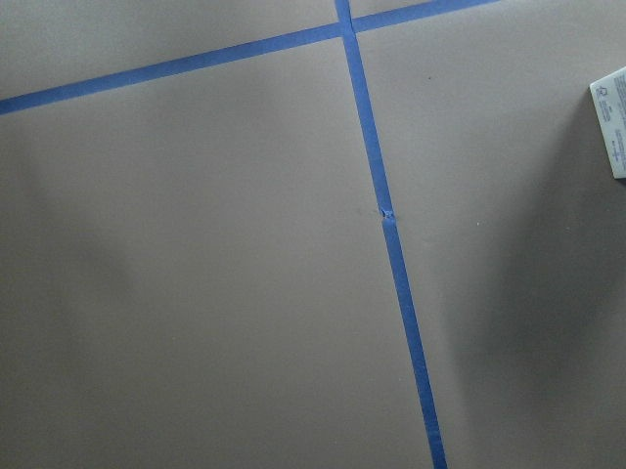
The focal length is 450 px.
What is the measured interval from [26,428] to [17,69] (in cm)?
25.6

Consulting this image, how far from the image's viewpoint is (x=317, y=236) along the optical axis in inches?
12.71

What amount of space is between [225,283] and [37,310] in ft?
0.445

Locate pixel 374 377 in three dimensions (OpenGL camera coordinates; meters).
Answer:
(0.044, -0.102, -0.329)

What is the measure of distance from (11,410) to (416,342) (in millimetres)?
298

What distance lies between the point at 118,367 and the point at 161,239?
3.86 inches

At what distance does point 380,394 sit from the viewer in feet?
1.081

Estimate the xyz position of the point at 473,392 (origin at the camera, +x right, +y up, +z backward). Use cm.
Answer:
(11.6, -11.3, -33.0)

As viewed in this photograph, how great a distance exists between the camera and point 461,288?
12.81 inches

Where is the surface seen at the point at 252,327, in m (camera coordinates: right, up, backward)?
(-0.043, -0.065, -0.326)

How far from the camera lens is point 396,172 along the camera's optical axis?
1.050 feet

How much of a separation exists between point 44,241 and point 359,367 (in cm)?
24.2

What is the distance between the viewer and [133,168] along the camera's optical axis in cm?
31.9

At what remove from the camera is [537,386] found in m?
0.330

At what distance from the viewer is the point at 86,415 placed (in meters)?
0.329

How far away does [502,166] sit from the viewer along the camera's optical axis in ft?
1.050

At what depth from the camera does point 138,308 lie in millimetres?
325
